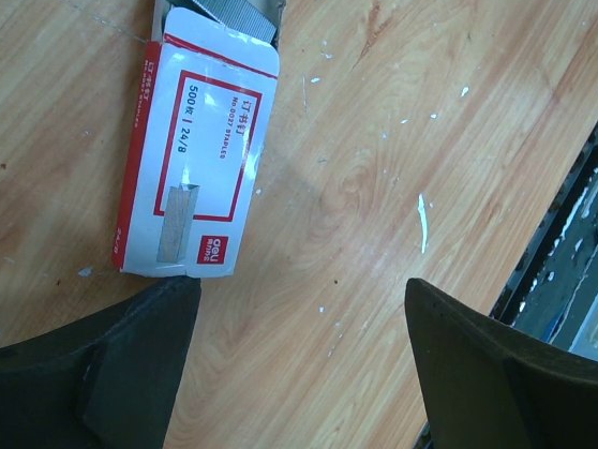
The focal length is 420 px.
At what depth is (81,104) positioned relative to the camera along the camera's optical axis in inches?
4.72

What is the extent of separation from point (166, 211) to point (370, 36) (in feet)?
0.37

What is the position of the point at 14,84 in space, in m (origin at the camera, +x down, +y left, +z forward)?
(-0.037, 0.075, 0.110)

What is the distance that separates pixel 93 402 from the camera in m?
0.08

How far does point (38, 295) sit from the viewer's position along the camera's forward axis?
124 mm

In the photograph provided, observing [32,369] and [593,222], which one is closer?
[32,369]

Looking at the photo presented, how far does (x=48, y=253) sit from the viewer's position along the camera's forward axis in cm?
12.3

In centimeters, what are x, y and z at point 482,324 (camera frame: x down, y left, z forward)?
(2.3, -4.3, 9.7)

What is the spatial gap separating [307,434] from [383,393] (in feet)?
0.17

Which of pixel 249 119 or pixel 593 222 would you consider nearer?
pixel 249 119

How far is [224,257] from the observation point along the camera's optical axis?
0.471 feet

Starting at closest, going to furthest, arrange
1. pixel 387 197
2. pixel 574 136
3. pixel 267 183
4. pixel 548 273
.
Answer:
pixel 267 183 < pixel 387 197 < pixel 574 136 < pixel 548 273

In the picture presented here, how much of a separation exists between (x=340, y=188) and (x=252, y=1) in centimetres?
8.0

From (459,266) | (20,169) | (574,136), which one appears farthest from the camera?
(574,136)

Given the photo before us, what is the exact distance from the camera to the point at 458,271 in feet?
0.83

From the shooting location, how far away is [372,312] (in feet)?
0.70

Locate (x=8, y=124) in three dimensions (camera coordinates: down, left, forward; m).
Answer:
(-0.027, 0.078, 0.111)

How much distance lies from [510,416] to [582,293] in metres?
0.37

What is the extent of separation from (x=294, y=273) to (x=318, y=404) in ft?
0.25

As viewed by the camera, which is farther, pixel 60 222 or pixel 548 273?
pixel 548 273

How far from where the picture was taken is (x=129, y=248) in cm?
12.4

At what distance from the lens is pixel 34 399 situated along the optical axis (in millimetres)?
62

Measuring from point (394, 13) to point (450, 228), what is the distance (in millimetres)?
119
